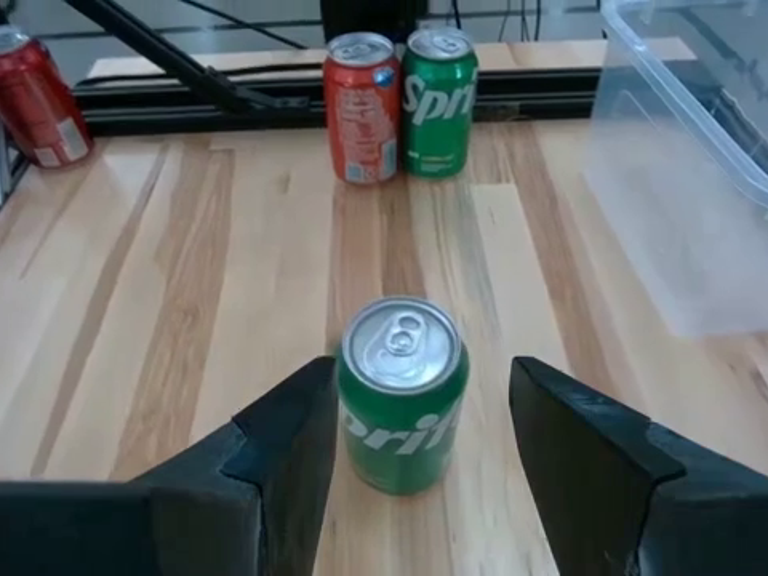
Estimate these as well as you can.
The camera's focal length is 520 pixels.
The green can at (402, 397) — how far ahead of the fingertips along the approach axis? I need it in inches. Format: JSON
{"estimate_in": 3.9}
